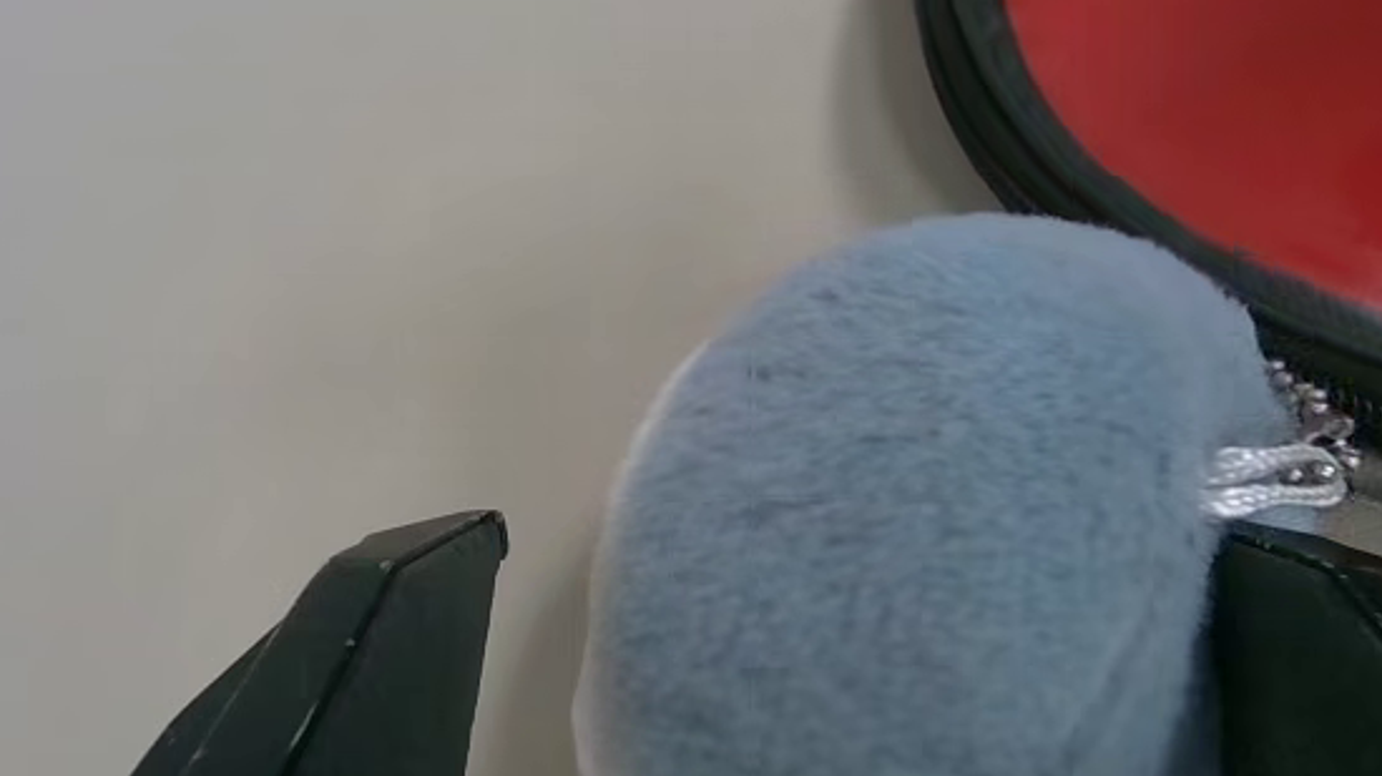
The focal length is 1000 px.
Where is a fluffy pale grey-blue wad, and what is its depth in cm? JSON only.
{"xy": [915, 624], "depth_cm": 7.9}
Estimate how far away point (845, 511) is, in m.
0.083
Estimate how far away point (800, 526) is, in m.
0.084
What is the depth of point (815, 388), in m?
0.088
